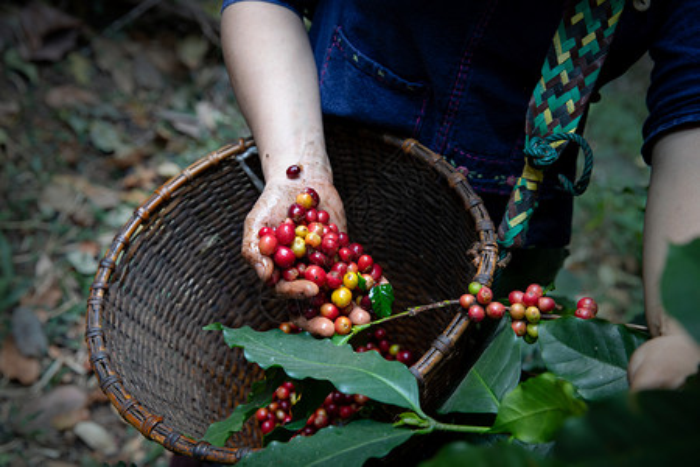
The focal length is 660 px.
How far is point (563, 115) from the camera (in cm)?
57.4
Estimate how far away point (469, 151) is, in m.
0.68
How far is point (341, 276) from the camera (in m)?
0.64
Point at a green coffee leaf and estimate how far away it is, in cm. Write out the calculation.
Position in the image: (327, 365)
Endpoints: (206, 327), (417, 391)
Span in pixels = √((417 − 206)² + (391 − 327)²) = 220 px
Real span ≈ 16.0 cm
Depth = focal length × real span / span in pixels = 660 × 16.0 / 220 = 48.0 cm
